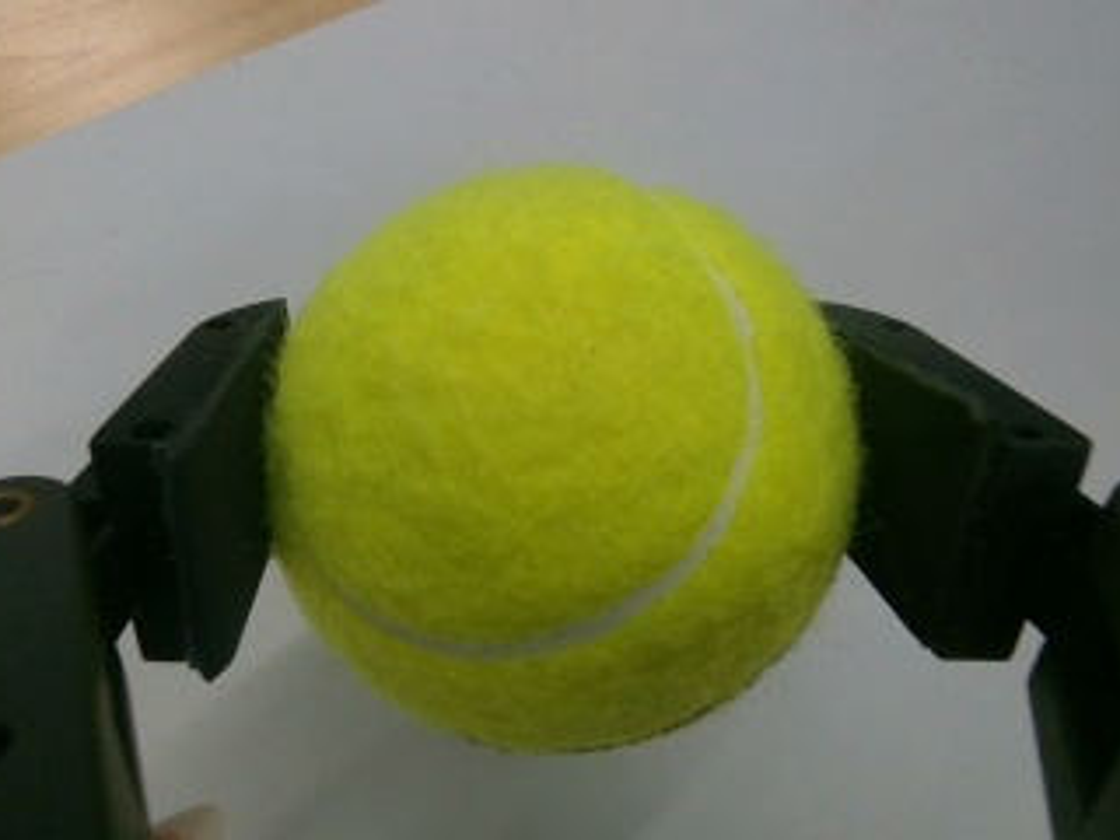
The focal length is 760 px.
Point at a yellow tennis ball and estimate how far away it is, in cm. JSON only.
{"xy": [565, 432], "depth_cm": 7.2}
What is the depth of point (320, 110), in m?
0.217
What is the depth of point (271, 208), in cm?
19.8
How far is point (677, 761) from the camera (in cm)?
14.5
